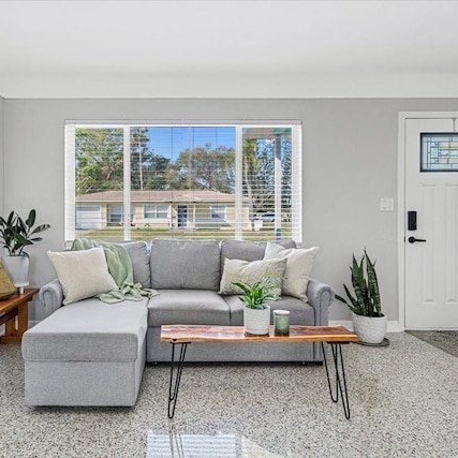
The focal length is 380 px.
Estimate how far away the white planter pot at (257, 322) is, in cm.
222.1
